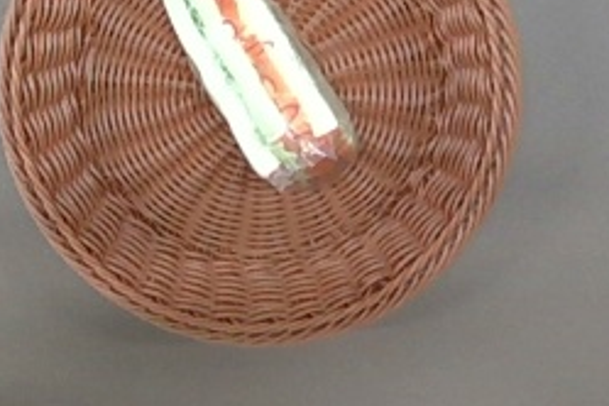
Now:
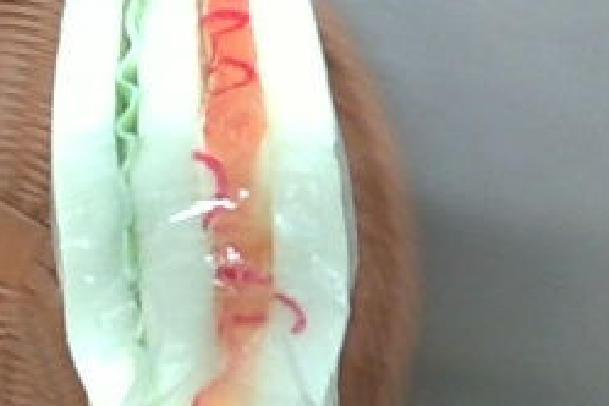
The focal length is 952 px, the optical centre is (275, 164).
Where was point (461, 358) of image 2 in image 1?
[540, 85]
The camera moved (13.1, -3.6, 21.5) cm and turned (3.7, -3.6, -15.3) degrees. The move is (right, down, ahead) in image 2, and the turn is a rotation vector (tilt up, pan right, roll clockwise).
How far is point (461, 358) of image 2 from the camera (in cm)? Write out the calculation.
In image 1: (540, 85)
Lens distortion: small
With the camera's turn undone = (540, 85) rotated by (-3.7, 3.6, 15.3) degrees = (608, 227)
Shift in x = 608 - 461 = 147 px
Pixels from centre = 608 - 275 = 333 px
Depth = (focal length · move right - pixels from centre · move ahead) / shift = (952 · 13.1 - 333 · 21.5) / 147 = (12471.2 - 7159.5) / 147 = 5311.7 / 147 = 36.1 cm
